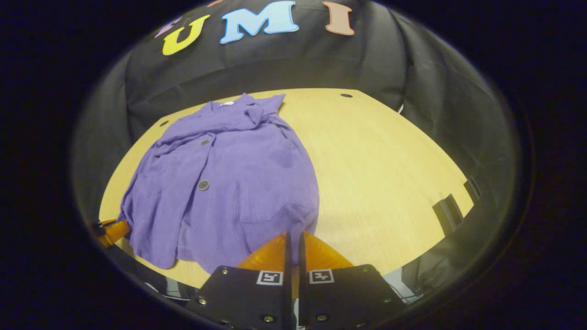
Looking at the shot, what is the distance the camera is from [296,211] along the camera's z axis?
0.168 metres

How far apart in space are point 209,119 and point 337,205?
364 millimetres

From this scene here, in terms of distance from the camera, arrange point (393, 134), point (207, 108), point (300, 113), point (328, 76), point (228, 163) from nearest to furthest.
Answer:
point (228, 163) < point (393, 134) < point (300, 113) < point (207, 108) < point (328, 76)

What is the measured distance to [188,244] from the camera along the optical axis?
12.9cm

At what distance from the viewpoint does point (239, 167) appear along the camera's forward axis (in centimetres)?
22.5

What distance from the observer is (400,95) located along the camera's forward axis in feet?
1.757

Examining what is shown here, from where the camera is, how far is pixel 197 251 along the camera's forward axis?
0.123 metres

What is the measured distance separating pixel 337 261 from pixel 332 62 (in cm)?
76.5

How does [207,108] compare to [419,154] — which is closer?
[419,154]

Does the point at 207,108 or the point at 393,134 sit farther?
the point at 207,108

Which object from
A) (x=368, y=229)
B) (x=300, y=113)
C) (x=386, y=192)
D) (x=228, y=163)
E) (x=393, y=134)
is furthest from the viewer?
(x=300, y=113)

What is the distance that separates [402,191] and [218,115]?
45.6 centimetres

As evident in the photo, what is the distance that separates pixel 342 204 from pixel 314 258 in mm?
111

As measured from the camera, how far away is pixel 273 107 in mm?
362

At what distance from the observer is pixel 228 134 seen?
0.955 feet

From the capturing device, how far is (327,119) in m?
0.351

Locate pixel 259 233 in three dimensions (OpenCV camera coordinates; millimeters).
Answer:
(-40, 86, 152)

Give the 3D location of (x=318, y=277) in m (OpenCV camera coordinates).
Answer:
(0.014, 0.071, 0.061)

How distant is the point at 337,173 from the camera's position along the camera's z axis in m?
0.225

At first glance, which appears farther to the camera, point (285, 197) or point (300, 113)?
point (300, 113)

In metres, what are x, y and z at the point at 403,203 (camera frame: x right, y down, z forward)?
(0.170, 0.061, 0.177)

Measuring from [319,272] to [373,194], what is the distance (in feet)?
0.546

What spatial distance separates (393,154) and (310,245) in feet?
0.862
